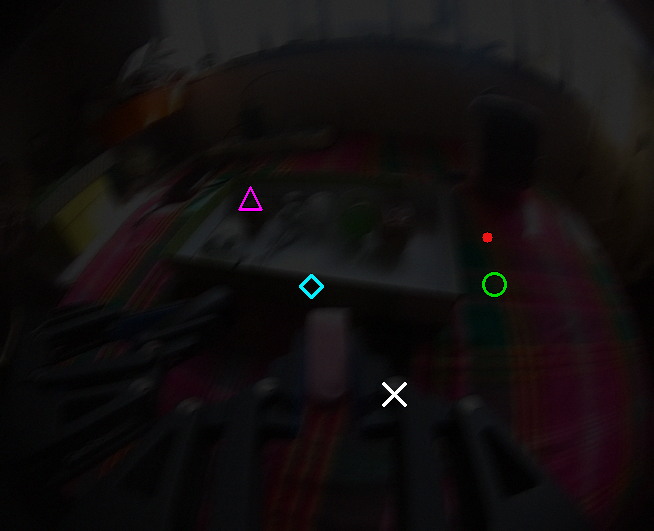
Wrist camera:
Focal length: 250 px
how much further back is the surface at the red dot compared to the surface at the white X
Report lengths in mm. Roughly 147 mm.
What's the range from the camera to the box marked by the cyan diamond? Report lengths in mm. Roughly 161 mm.
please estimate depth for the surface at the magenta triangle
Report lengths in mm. Roughly 303 mm.
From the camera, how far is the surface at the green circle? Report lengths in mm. Roughly 177 mm.
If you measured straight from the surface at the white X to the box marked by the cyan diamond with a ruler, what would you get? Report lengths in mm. Roughly 99 mm.
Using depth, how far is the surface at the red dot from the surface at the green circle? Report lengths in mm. Roughly 67 mm.
